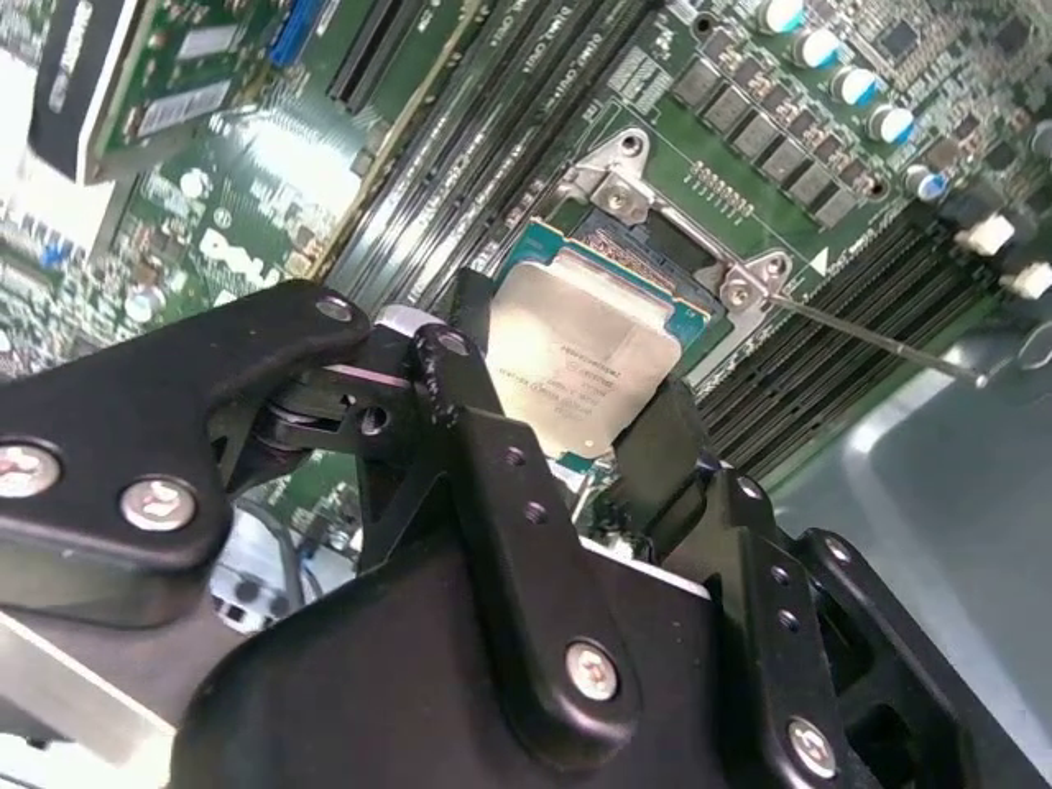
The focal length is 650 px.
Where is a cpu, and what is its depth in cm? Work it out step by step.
Location: (579, 365)
Edges: (492, 309), (653, 395)
Size in the image = sqrt((653 - 492)^2 + (395 - 309)^2) = 183 px
Actual size: about 4.2 cm
Distance from the camera = focal length * actual size / size in the image = 650 * 4.2 / 183 = 14.9 cm
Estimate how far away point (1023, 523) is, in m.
0.159
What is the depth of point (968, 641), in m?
0.154
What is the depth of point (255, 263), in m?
0.200
